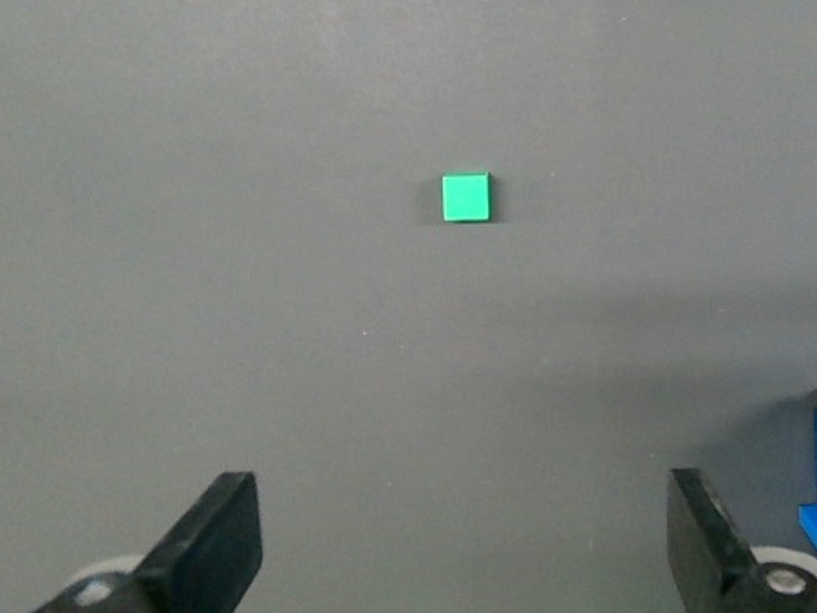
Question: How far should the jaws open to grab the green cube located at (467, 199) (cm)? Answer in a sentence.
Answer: The green cube located at (467, 199) has a width of 4.2 cm.

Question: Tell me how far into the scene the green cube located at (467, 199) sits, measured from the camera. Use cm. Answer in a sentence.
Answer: In this image, the depth of the green cube located at (467, 199) is roughly 57.9 cm.

